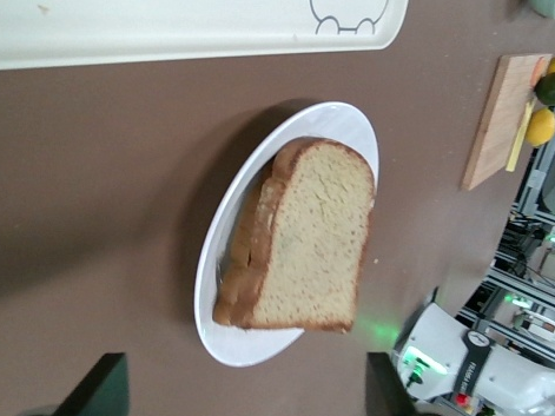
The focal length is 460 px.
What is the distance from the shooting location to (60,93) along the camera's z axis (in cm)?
20.2

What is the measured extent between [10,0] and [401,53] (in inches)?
14.46

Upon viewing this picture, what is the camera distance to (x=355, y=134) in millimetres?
377

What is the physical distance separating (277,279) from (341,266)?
0.215 ft

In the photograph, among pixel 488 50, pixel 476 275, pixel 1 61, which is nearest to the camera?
pixel 1 61

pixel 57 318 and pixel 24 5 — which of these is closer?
pixel 24 5

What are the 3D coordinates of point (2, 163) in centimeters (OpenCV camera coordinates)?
(-11.8, -1.9, 19.4)

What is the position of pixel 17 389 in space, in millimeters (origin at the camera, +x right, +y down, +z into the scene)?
(-137, 96, 241)

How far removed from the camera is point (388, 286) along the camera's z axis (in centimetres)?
69.9

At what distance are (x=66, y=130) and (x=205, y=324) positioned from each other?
0.167m

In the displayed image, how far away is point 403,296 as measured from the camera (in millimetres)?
786

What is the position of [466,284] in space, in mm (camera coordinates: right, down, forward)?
(515, 208, 1250)

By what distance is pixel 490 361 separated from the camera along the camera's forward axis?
85.9 centimetres

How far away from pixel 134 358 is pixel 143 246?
3.31 inches

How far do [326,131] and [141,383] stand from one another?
0.741 feet

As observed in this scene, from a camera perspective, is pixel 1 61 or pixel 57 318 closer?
pixel 1 61

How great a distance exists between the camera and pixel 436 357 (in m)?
0.882

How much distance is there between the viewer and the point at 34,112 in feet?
0.644

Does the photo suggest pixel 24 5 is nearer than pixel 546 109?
Yes

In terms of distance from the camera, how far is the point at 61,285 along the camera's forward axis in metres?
0.239

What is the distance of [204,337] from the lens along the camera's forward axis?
319 millimetres

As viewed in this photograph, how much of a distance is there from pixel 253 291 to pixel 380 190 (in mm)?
274

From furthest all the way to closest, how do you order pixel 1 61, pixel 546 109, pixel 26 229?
pixel 546 109
pixel 26 229
pixel 1 61
